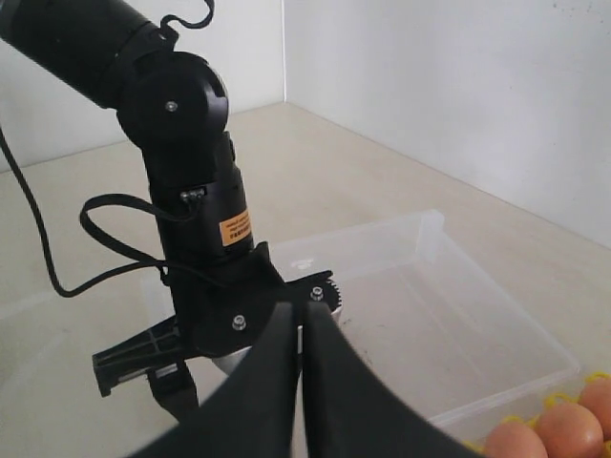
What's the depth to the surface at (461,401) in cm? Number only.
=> 43.4
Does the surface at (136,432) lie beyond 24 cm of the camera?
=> yes
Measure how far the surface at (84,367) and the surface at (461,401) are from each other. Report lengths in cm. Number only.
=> 36.4
